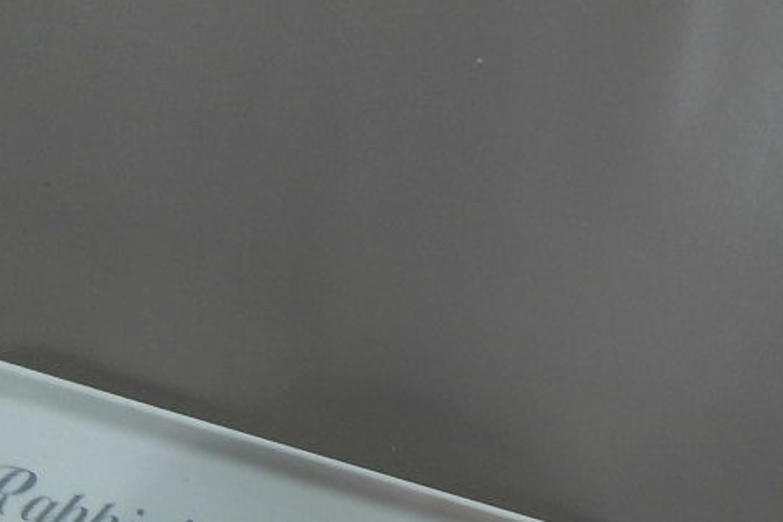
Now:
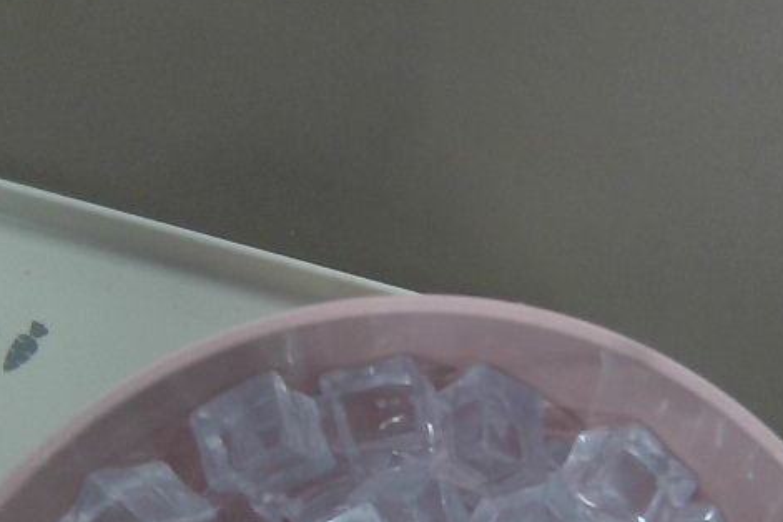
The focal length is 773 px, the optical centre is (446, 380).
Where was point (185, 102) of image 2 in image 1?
[313, 341]
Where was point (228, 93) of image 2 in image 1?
[348, 334]
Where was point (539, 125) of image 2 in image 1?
[590, 364]
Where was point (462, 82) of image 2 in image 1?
[532, 328]
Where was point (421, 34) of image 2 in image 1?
[500, 288]
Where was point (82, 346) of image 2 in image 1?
out of view
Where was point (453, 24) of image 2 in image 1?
[525, 281]
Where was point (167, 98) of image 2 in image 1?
[299, 338]
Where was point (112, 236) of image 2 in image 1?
[255, 453]
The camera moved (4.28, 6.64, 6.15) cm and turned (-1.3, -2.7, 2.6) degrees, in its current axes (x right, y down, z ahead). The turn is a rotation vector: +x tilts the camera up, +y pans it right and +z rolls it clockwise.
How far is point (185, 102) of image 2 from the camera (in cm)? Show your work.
Same point in image 1: (313, 341)
Lens distortion: small
With the camera's turn undone = (313, 341) rotated by (1.3, 2.7, -2.6) degrees = (348, 329)
Disparity in y = 329 - 102 = 227 px
Pixels from centre = 329 - 380 = -51 px
Depth = (focal length * move down - pixels from centre * move ahead) / disparity = (773 * 6.64 - (-51) * 6.15) / 227 = (5132.72 - (-313.65)) / 227 = 5446.37 / 227 = 24.0 cm
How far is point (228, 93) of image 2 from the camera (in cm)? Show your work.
Same point in image 1: (348, 334)
Lens distortion: small
With the camera's turn undone = (348, 334) rotated by (1.3, 2.7, -2.6) degrees = (382, 320)
Disparity in y = 320 - 93 = 227 px
Pixels from centre = 320 - 380 = -60 px
Depth = (focal length * move down - pixels from centre * move ahead) / disparity = (773 * 6.64 - (-60) * 6.15) / 227 = (5132.72 - (-369)) / 227 = 5501.72 / 227 = 24.2 cm
